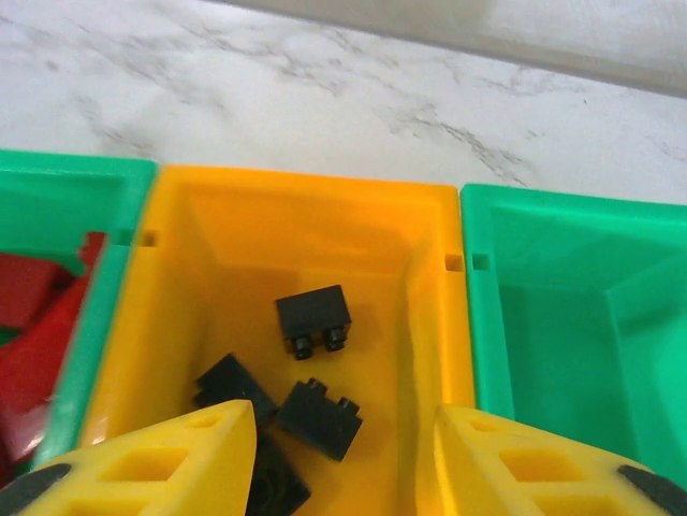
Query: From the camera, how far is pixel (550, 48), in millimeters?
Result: Around 324 mm.
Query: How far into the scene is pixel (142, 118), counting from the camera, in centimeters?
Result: Around 27.1 cm.
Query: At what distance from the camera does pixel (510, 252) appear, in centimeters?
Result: Around 20.2 cm.
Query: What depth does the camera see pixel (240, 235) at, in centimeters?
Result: Around 19.7 cm.
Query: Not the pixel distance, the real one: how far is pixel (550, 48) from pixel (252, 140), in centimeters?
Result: Around 24.1 cm.
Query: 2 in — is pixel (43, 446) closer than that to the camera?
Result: No.
